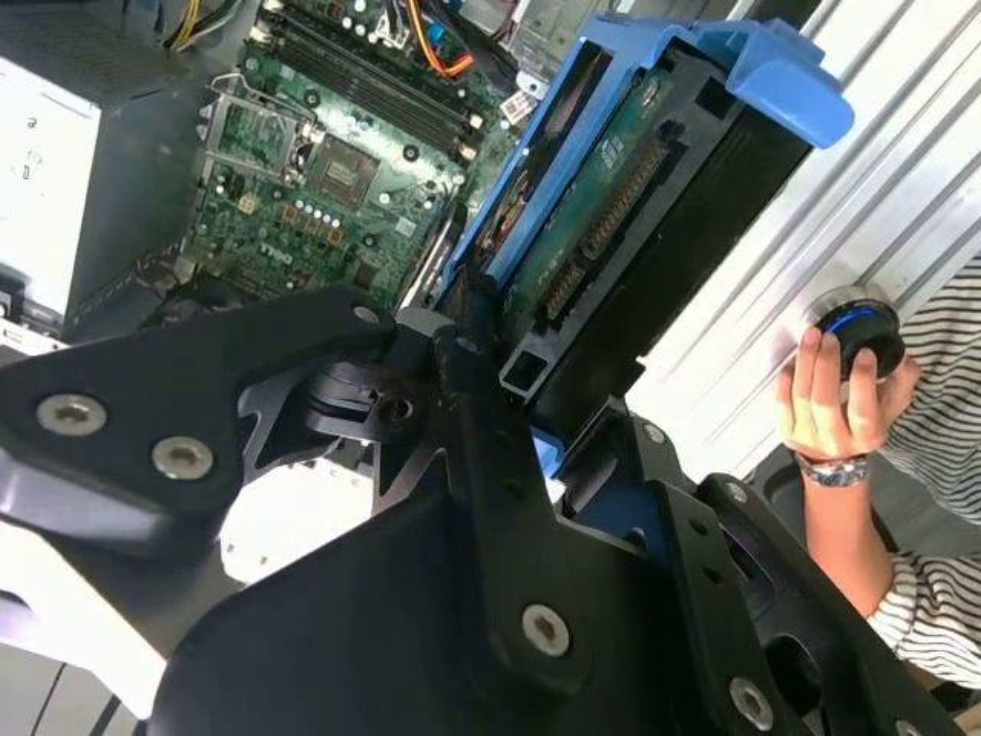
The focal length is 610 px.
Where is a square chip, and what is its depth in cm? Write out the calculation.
Pixel: (345, 169)
Edge pixels: (316, 160), (369, 186)
Size in the image = sqrt((369 - 316)**2 + (186 - 160)**2) = 59 px
Real size ~ 4.0 cm
Distance = focal length * real size / size in the image = 610 * 4.0 / 59 = 41.4 cm
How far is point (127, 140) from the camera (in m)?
0.326
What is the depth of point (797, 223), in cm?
46.0
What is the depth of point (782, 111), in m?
0.099
